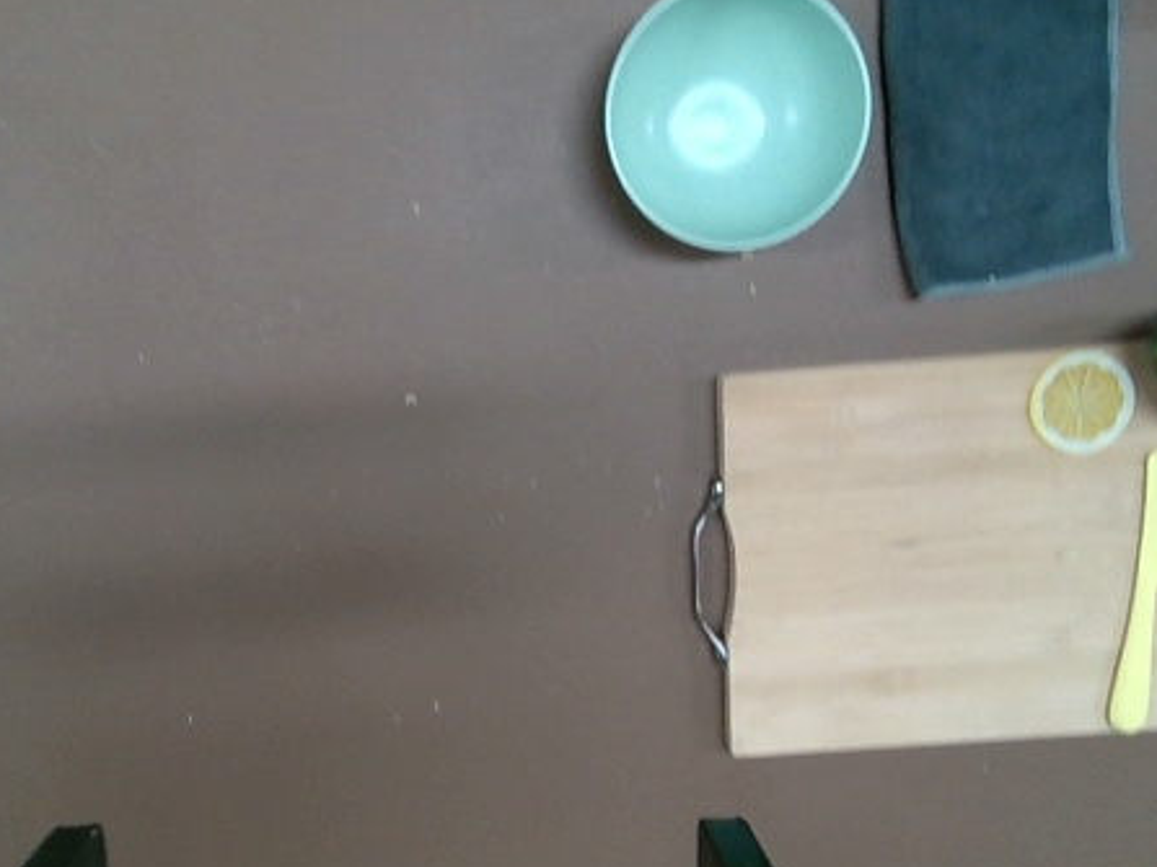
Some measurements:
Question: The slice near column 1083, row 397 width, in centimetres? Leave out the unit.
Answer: 6.0

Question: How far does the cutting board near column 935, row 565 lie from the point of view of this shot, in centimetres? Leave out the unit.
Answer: 59.3

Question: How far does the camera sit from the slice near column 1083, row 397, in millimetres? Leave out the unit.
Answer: 567

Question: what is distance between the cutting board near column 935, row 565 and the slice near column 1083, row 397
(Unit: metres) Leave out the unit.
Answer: 0.125

